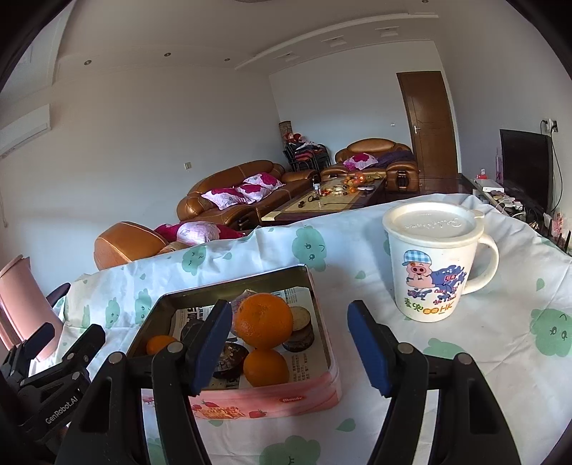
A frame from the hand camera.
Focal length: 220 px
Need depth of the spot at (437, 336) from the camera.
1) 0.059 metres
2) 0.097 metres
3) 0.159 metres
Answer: 3
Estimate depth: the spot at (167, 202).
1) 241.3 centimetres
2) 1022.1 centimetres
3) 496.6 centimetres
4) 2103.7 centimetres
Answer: 1
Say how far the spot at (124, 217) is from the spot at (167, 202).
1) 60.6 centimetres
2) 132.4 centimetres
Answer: 1
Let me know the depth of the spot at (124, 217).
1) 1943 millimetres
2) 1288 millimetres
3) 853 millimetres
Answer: 1
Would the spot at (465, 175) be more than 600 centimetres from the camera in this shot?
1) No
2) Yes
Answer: 1
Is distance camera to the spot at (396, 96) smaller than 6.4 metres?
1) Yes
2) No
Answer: 1
